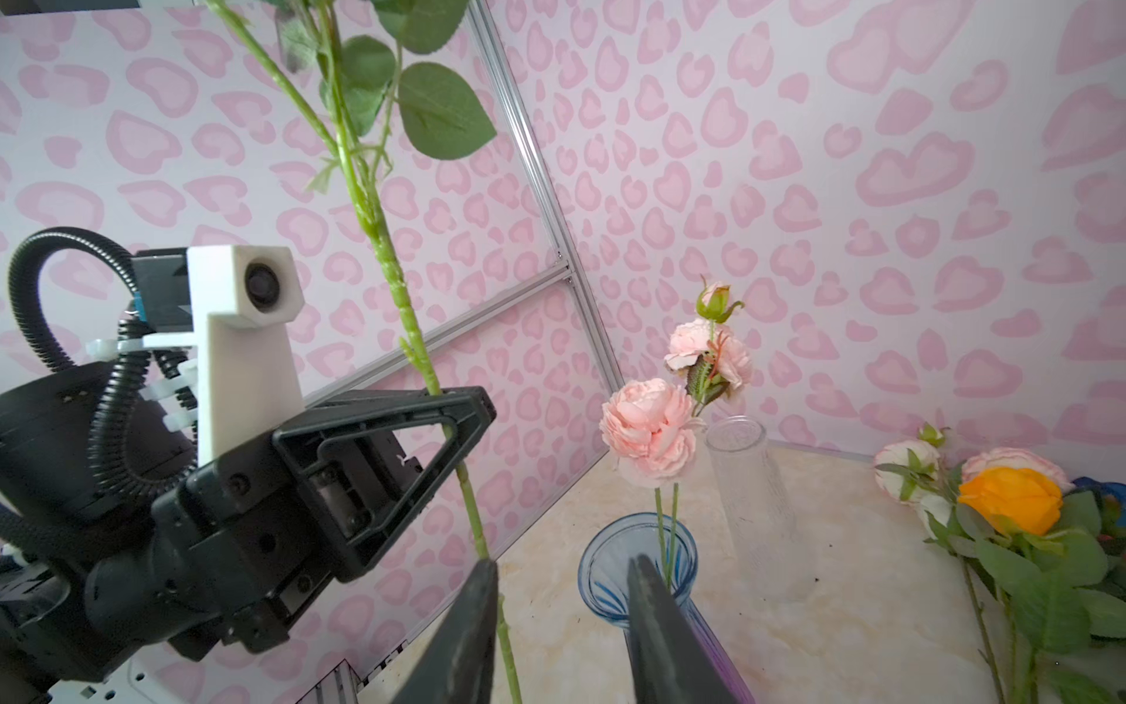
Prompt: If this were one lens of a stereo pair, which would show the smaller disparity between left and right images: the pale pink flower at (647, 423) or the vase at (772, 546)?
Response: The vase

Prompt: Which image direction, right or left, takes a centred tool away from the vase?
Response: Left

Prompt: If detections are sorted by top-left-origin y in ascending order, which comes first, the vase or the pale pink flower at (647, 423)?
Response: The pale pink flower

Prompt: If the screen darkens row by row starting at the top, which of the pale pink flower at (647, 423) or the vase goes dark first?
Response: The pale pink flower

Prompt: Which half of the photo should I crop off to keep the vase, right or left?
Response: Left

